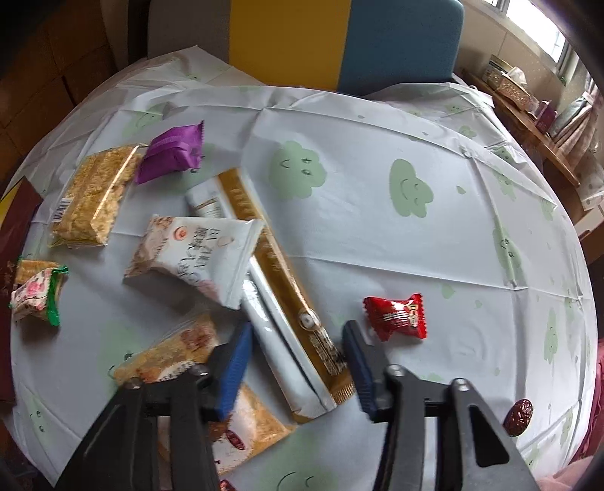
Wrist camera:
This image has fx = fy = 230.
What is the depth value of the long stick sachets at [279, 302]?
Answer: Roughly 12.4cm.
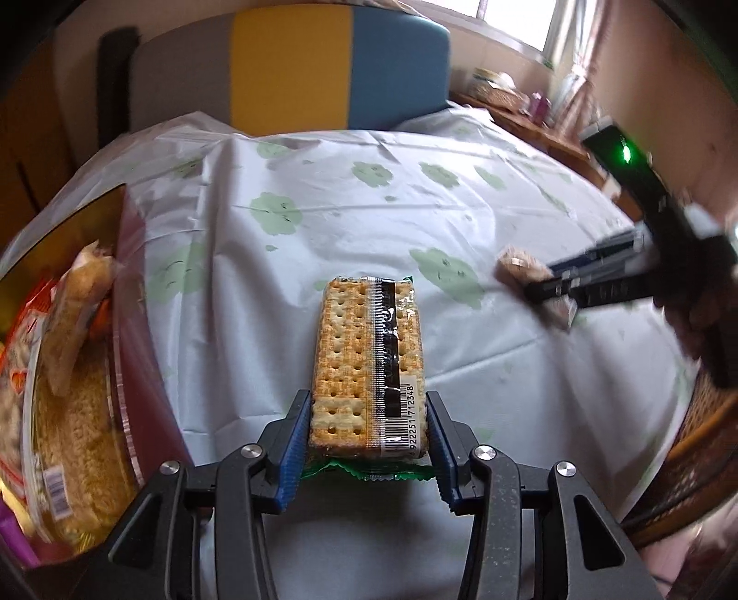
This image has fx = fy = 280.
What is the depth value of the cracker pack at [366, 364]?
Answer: Roughly 11.9cm.
